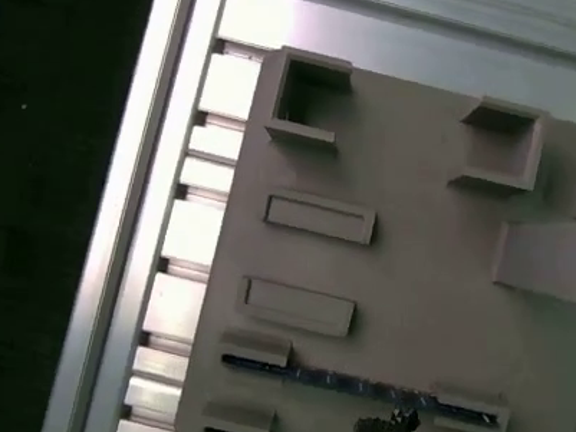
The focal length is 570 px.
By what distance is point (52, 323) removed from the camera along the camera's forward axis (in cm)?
111.8

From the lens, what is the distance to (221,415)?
278 mm

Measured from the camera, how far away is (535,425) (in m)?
0.282

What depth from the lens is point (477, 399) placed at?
269 mm

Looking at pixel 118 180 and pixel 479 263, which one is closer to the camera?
pixel 479 263

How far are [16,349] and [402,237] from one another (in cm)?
103.6

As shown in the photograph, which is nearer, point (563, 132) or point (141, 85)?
point (563, 132)

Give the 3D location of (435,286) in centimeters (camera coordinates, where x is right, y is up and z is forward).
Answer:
(7.6, -3.6, 28.7)

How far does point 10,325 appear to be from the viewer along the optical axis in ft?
3.685

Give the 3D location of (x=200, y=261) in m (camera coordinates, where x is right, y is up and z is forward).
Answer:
(-0.045, -0.024, 0.303)

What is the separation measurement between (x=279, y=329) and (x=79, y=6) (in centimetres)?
103.8

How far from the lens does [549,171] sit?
0.283 m

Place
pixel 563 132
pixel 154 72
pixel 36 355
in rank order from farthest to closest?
pixel 36 355
pixel 154 72
pixel 563 132

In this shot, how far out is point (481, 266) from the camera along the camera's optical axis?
11.23 inches

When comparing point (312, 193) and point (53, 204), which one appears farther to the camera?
point (53, 204)

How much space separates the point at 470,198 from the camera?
0.939 ft

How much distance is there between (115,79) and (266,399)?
95.7 centimetres

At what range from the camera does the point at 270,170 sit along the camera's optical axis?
0.295 meters

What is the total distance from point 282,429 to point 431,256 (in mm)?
118

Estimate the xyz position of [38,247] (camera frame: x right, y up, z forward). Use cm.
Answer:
(-46.9, -6.0, 112.4)

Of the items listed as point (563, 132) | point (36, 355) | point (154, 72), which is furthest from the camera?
point (36, 355)

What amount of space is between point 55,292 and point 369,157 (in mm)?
972

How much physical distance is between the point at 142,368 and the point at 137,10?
3.179ft
